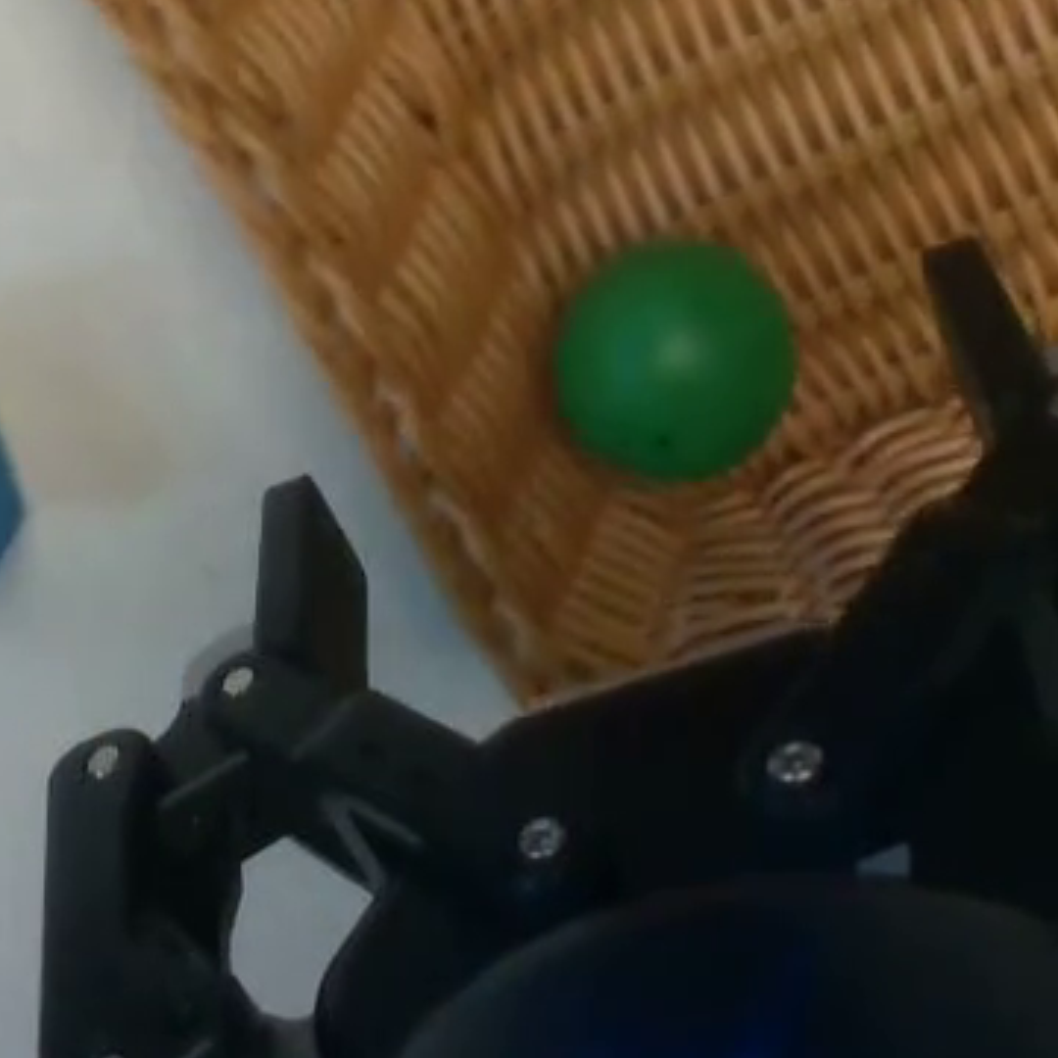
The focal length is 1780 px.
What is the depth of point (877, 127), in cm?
32.4
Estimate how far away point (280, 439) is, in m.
0.38
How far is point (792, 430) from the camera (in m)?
0.36
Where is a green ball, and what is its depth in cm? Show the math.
Location: (677, 351)
Edge pixels: (556, 361), (794, 361)
Size in pixels = 794 - 556 = 238 px
Actual size ~ 4.4 cm
Depth = focal length * actual size / size in pixels = 1780 * 4.4 / 238 = 32.9 cm
